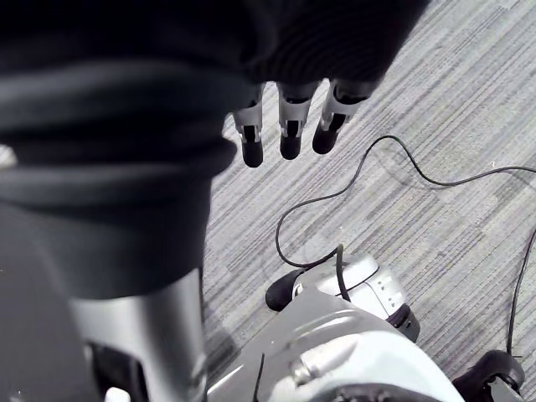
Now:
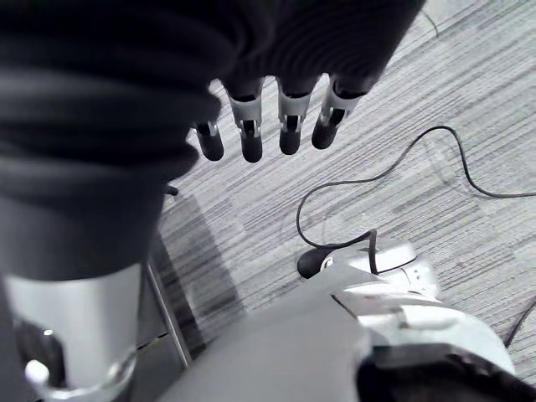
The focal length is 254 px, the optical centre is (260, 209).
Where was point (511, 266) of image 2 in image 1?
[484, 244]
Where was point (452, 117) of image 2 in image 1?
[391, 128]
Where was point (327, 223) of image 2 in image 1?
[309, 244]
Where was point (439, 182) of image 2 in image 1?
[397, 184]
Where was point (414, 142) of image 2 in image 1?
[365, 155]
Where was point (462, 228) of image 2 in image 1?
[431, 219]
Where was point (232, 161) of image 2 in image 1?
hidden
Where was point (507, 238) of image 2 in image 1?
[472, 219]
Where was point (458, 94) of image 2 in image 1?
[390, 109]
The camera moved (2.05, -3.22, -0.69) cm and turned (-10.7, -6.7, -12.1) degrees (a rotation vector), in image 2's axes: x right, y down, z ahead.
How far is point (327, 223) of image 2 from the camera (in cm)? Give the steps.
Match in image 1: (309, 244)
Lens distortion: small
Corrected for the turn = (309, 244) rotated by (10.7, 6.7, 12.1) degrees = (336, 210)
Disparity in y = 210 - 223 = -13 px
Pixels from centre = 210 - 209 = 1 px
Depth = (focal length * move down - pixels from centre * move ahead) / disparity = (254 * (-3.22) - 1 * (-0.69)) / (-13) = (-817.88 - (-0.69)) / (-13) = -817.19 / (-13) = 62.9 cm
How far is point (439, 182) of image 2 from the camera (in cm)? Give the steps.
Match in image 1: (397, 184)
Lens distortion: small
Corrected for the turn = (397, 184) rotated by (10.7, 6.7, 12.1) degrees = (450, 167)
Disparity in y = 167 - 182 = -15 px
Pixels from centre = 167 - 209 = -42 px
Depth = (focal length * move down - pixels from centre * move ahead) / disparity = (254 * (-3.22) - (-42) * (-0.69)) / (-15) = (-817.88 - 28.98) / (-15) = -846.86 / (-15) = 56.5 cm
